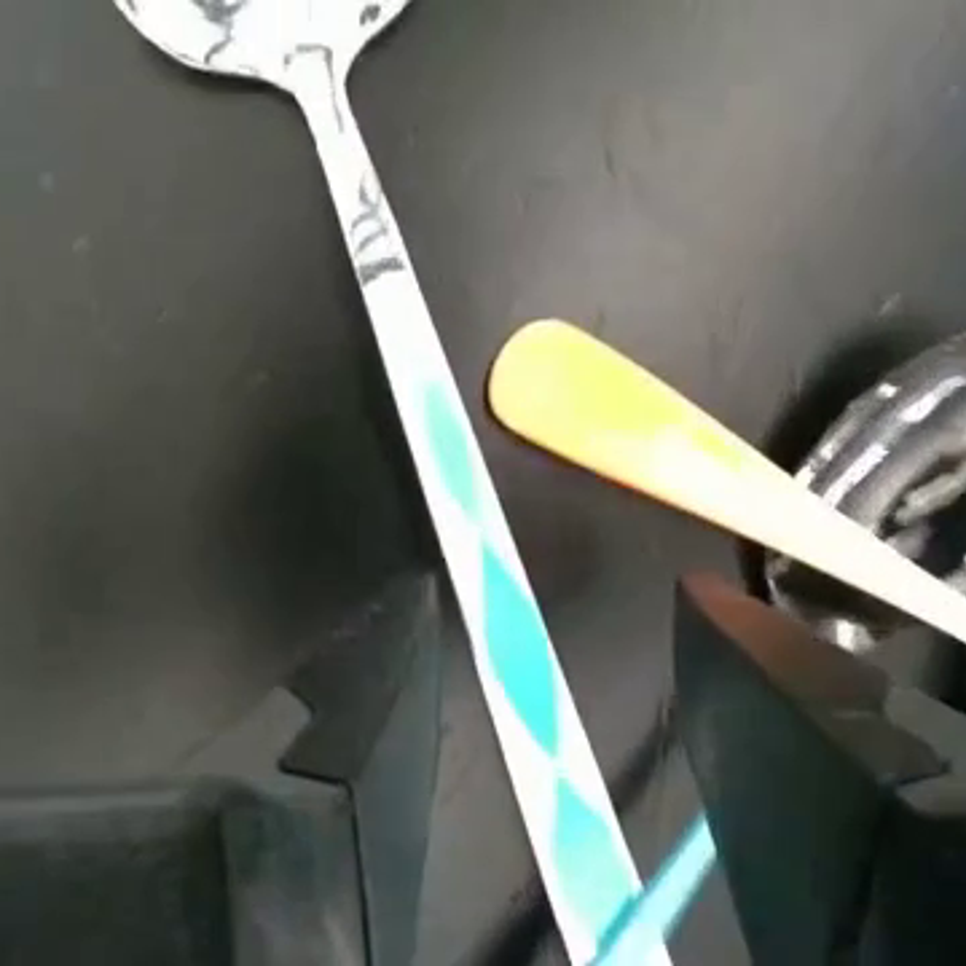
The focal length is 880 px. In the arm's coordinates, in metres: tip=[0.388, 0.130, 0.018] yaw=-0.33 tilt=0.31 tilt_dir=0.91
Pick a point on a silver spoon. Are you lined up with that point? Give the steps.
Silver spoon: pixel (280, 41)
Where the gripper would land: (532, 606)
Error right in the image ≈ -0.033 m
Error up in the image ≈ 0.072 m
Image right, in the arm's axes = (cos(yaw), sin(yaw)) = (cos(-0.33), sin(-0.33)) = (0.946, -0.324)
Image up, in the arm's axes = (-sin(yaw), cos(yaw)) = (0.324, 0.946)
Move = error right × image right + error up × image up = -0.033 × (0.946, -0.324) + 0.072 × (0.324, 0.946) = (-0.008, 0.079) m
Target = tip + move = (0.388, 0.130) + (-0.008, 0.079) = (0.380, 0.209) m
Distance to move = √((-0.008)² + 0.079²) = 0.079 m
Lined up (within 0.02 m)? 0.079 ≥ 0.02, so no
